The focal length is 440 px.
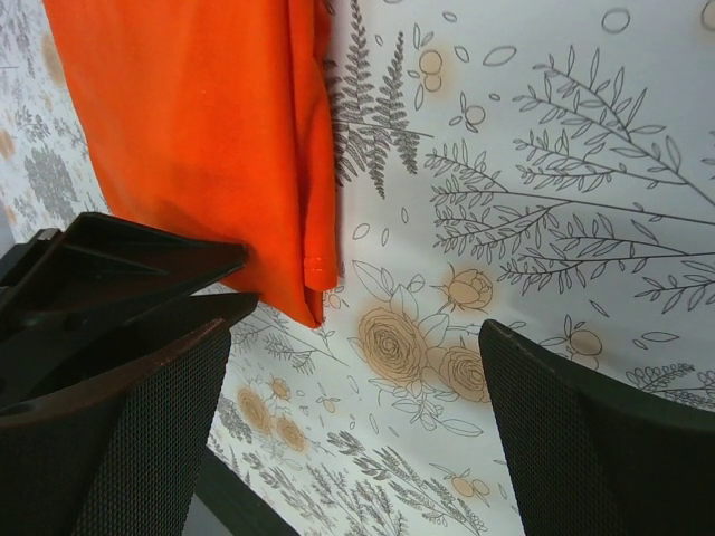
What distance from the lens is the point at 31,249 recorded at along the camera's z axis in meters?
0.198

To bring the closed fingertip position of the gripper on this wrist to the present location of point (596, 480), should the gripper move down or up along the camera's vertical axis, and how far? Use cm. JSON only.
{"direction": "down", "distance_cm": 1.8}

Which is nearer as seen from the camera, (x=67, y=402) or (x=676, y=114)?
(x=67, y=402)

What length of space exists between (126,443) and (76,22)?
282 mm

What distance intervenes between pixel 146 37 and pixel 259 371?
0.211 m

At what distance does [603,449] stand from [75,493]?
0.087m

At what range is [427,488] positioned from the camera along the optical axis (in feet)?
0.758

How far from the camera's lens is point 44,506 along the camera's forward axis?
0.211ft

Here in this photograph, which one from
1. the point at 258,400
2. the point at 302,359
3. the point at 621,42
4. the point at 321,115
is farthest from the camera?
the point at 258,400

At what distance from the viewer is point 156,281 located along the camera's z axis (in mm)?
197

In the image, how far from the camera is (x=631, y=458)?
0.218 feet

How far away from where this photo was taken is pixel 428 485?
0.755ft

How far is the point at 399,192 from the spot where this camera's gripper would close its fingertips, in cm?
6.1

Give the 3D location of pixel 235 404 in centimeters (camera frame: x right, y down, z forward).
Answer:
(-9.9, 10.7, 35.4)

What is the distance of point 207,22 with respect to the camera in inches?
7.00

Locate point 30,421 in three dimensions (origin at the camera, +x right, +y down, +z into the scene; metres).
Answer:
(-0.049, 0.022, 0.064)

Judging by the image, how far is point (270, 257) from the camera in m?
0.217

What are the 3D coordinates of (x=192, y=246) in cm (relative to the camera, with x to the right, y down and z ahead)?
(-8.2, -1.3, 21.7)

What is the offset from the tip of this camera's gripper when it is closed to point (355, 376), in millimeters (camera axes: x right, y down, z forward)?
(0, 37, 88)

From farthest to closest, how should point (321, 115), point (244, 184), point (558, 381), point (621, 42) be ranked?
point (244, 184) > point (321, 115) > point (621, 42) > point (558, 381)

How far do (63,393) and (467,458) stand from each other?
17.3cm

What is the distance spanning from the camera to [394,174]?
175 mm

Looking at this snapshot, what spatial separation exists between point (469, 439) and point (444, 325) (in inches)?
2.25

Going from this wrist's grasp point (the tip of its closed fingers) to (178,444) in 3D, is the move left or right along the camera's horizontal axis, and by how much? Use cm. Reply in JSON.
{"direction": "left", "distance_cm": 4.3}

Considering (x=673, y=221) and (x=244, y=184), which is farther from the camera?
(x=244, y=184)

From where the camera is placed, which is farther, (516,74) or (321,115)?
(321,115)

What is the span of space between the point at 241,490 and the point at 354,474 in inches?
7.72
